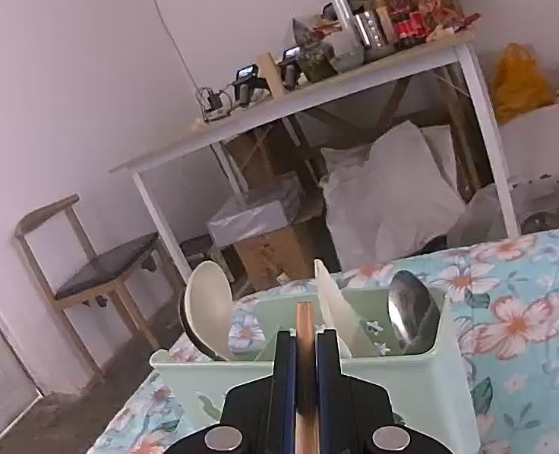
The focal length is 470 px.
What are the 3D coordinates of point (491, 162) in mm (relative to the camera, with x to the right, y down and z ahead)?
(509, -159, 1037)

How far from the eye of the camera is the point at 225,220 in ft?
5.182

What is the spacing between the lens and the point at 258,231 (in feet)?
5.110

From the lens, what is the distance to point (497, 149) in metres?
1.018

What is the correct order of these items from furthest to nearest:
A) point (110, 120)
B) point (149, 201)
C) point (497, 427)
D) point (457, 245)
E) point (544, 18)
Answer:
point (110, 120)
point (544, 18)
point (149, 201)
point (457, 245)
point (497, 427)

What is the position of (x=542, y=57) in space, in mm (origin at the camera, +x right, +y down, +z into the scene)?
(1203, -797, 1813)

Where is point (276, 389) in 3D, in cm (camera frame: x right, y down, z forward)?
(-0.1, 3.4, 9.4)

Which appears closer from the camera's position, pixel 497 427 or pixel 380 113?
pixel 497 427

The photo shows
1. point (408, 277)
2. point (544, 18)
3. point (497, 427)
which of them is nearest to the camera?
point (408, 277)

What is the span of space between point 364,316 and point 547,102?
6.057ft

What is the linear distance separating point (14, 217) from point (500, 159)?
1714 mm

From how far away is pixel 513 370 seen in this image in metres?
0.300

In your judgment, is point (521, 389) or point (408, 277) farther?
point (521, 389)

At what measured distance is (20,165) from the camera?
1.710m

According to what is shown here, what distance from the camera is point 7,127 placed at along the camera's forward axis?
167.9cm

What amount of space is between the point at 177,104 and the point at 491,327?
2.482 metres

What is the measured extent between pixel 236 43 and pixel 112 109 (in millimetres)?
776

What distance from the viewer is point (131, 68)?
2320 mm

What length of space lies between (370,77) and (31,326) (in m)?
1.536

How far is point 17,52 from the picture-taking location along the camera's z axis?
68.73 inches

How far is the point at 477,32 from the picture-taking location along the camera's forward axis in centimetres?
190.5

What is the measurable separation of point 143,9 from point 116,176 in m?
1.081

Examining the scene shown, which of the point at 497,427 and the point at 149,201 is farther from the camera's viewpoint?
the point at 149,201
